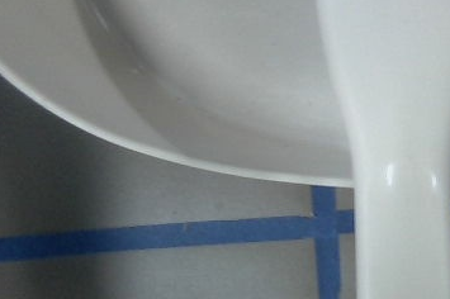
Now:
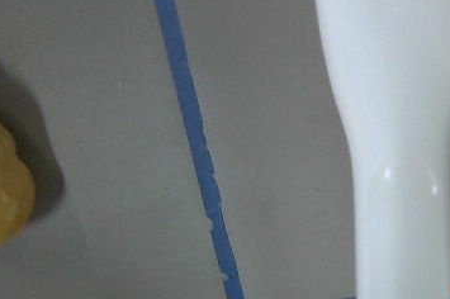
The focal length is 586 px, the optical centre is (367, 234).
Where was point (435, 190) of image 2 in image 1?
moved
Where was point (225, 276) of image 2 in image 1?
out of view
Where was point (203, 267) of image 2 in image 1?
out of view
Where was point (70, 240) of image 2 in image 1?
out of view
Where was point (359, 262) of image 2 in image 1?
moved
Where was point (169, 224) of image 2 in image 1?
out of view
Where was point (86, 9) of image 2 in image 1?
out of view
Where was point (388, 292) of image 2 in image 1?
moved
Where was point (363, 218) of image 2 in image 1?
moved
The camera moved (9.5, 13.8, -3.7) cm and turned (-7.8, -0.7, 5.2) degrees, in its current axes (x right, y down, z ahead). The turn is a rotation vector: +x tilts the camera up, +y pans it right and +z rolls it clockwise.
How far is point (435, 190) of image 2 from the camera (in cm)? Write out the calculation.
Same point in image 1: it moved, so can't triangulate
Depth by eye ≈ 13.4 cm
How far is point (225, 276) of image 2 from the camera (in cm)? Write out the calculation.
Same point in image 1: out of view, so can't triangulate
Depth by eye ≈ 34.0 cm
